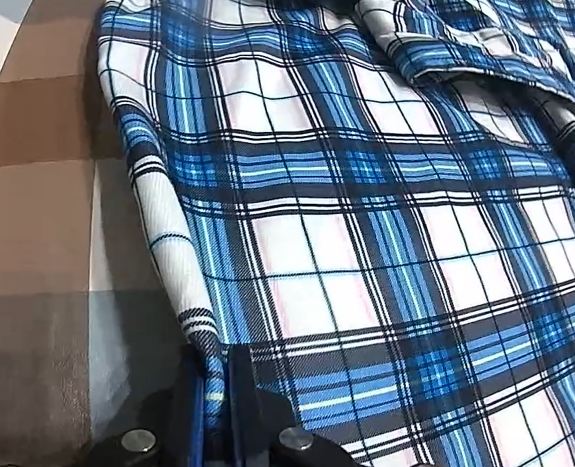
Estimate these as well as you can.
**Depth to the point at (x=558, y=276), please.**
Approx. 0.198 meters.

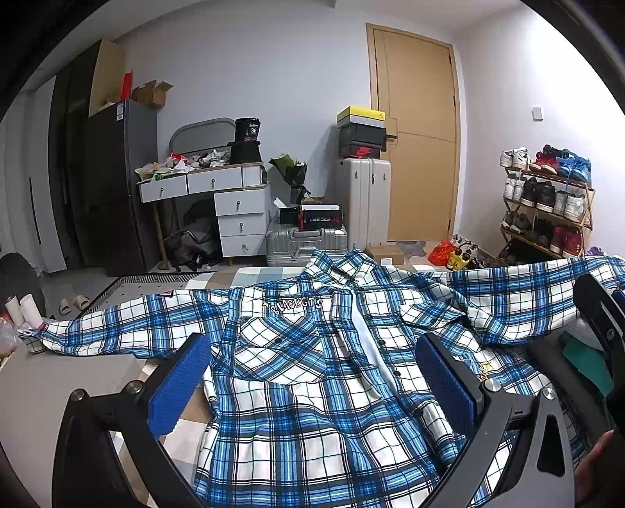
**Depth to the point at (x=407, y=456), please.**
Approx. 0.191 meters.

